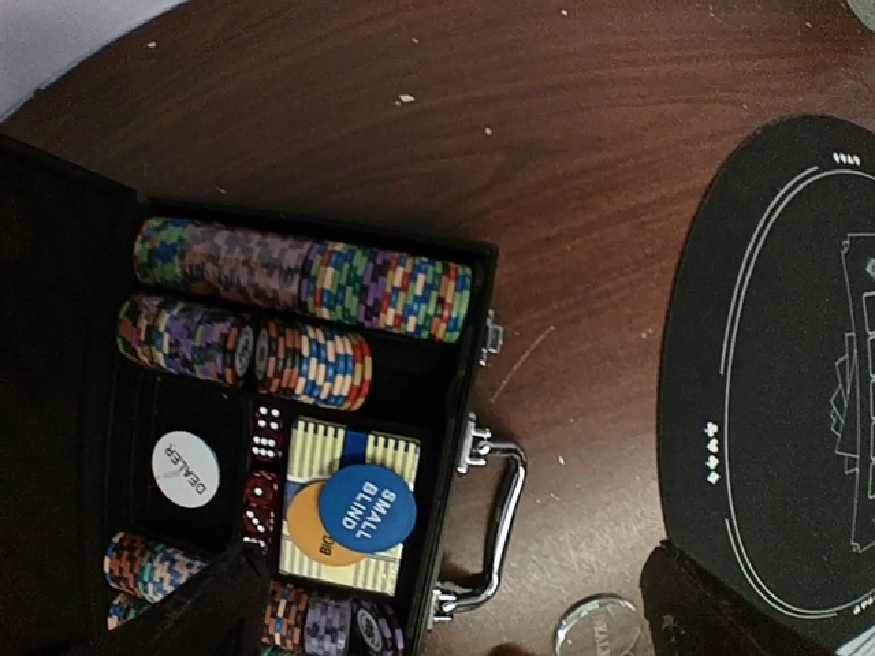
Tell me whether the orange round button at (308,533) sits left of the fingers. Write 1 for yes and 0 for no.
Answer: 1
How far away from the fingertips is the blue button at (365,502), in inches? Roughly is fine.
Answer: 5
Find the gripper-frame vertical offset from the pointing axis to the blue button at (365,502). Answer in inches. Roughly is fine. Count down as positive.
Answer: 3
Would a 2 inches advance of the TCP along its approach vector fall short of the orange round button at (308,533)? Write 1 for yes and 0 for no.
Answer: 1
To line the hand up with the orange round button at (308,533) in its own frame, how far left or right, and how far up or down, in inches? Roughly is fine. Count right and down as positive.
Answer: [-3, 4]
